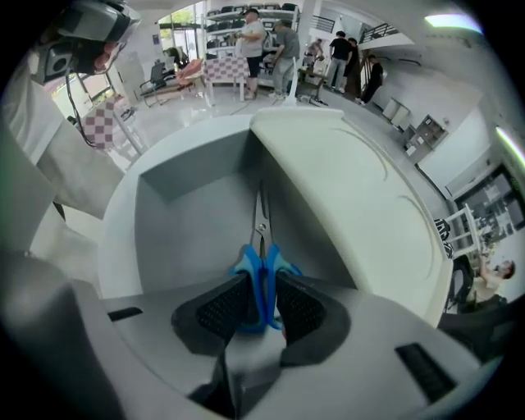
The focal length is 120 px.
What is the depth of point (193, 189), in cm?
13.7
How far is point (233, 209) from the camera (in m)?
0.135
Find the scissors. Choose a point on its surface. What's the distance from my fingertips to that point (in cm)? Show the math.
Where the fingertips would meet: at (254, 270), depth: about 10.7 cm
Scissors: at (261, 256), depth: about 11.3 cm
Ahead = object depth - fingertip depth = 11.3 - 10.7 = 0.6 cm
Right of the fingertips: about 0.6 cm
Down from the fingertips: about -1.1 cm
Straight-line distance = sqrt(ahead^2 + right^2 + down^2) = sqrt(0.6^2 + 0.6^2 + (-1.1)^2) = 1.4 cm
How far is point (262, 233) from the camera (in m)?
0.125
